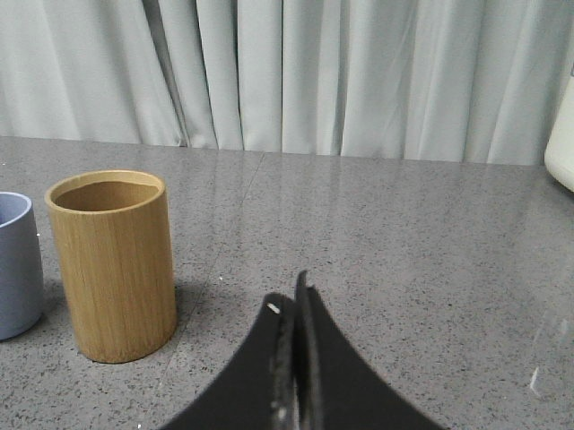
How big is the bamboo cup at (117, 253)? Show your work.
True span ≈ 14.9 cm
Endpoints: (100, 171), (140, 356)
Span in pixels = √((140 - 100)² + (356 - 171)²) = 189 px
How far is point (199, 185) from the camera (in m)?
0.662
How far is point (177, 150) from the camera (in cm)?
80.8
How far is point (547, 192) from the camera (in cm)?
67.1
